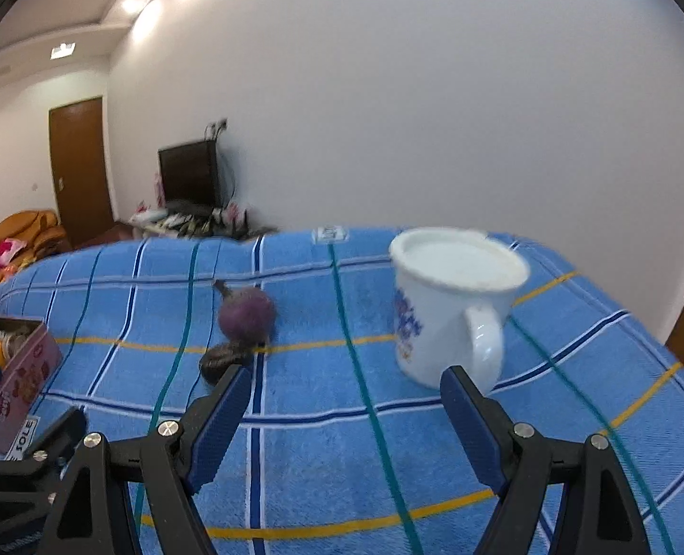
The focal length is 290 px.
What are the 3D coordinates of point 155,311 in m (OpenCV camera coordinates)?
(-0.199, 0.034, 0.266)

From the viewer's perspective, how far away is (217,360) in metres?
0.194

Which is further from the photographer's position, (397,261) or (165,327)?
(165,327)

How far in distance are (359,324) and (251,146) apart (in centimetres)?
152.6

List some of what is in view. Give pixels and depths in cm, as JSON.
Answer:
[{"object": "white mug", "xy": [455, 306], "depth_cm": 16.3}]

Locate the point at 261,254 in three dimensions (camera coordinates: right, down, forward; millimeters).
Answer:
(-85, -24, 298)

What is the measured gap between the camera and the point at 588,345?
0.593 ft

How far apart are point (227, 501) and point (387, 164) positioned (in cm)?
119.6

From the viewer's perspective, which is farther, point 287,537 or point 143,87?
point 143,87

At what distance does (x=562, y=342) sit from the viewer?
198mm

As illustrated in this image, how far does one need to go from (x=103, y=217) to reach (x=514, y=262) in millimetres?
4679

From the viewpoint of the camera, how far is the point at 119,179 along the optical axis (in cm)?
287.3

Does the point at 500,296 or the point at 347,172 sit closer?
the point at 500,296

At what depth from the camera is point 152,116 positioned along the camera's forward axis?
1.963 m

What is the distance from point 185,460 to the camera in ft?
0.196

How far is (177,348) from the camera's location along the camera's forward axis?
0.778ft

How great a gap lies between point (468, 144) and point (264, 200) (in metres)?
1.103

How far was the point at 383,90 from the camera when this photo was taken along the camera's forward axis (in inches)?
39.27
